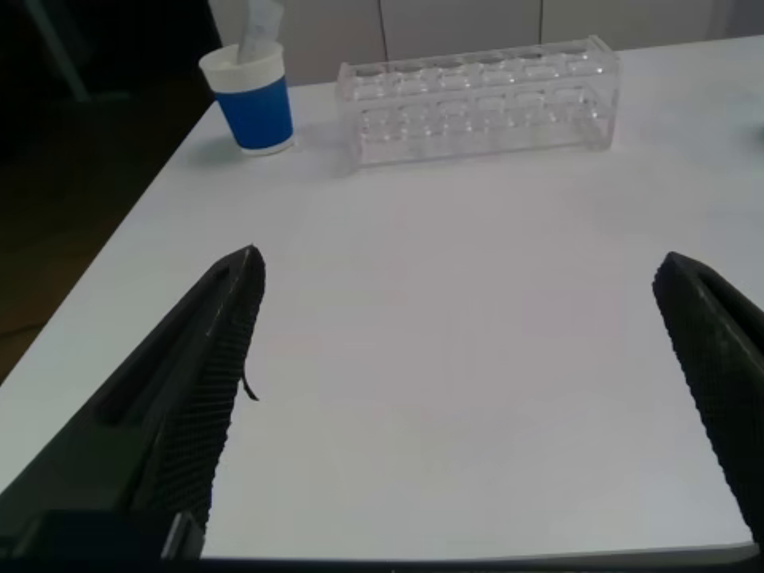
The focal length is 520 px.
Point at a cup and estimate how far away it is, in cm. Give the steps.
Location: (249, 85)
Edges: (242, 65), (253, 155)
Span in the image = √((253 − 242)² + (155 − 65)²) = 91 px
True span ≈ 8.7 cm
Depth = focal length × true span ÷ span in the image = 520 × 8.7 ÷ 91 = 49.7 cm
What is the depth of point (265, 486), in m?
0.248
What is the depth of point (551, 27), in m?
1.272
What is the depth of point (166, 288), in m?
0.374
